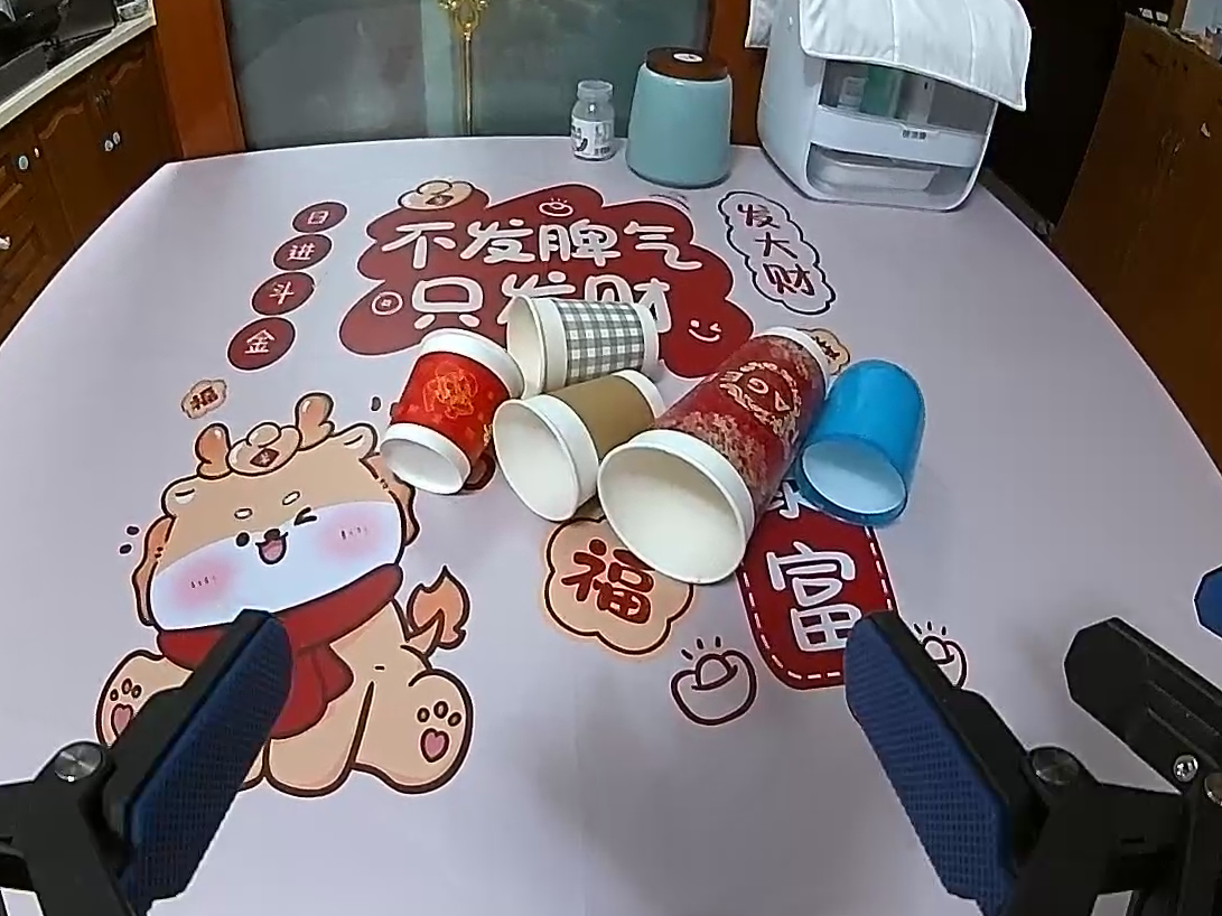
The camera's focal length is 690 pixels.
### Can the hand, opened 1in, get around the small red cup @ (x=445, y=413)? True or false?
false

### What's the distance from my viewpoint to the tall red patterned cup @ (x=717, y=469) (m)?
0.32m

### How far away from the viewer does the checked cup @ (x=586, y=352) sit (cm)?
43cm

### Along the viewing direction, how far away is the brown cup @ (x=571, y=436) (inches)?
14in

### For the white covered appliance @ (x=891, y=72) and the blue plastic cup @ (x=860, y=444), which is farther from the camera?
the white covered appliance

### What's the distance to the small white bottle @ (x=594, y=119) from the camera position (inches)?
28in

